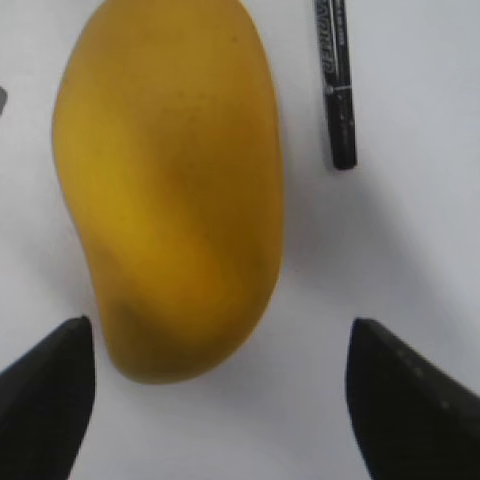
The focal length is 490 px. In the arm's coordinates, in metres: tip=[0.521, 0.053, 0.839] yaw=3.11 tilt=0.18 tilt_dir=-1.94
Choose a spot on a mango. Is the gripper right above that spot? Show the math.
Mango: at (167, 139)
Spot straight below the gripper: (215, 331)
Offset right in the picture ≈ -0.013 m
Offset up in the picture ≈ 0.051 m
Picture right, in the arm's axes = (cos(yaw), sin(yaw)) = (cos(3.11), sin(3.11)) = (-1.000, 0.032)
Picture up, in the arm's axes = (-sin(yaw), cos(yaw)) = (-0.032, -1.000)
Move = offset right × picture right + offset up × picture up = -0.013 × (-1.000, 0.032) + 0.051 × (-0.032, -1.000) = (0.011, -0.051) m
New position = tip + move = (0.521, 0.053) + (0.011, -0.051) = (0.532, 0.002) m
Distance to move = √(0.011² + (-0.051)²) = 0.052 m
Lined up (within 0.02 m)? 0.052 ≥ 0.02, so no
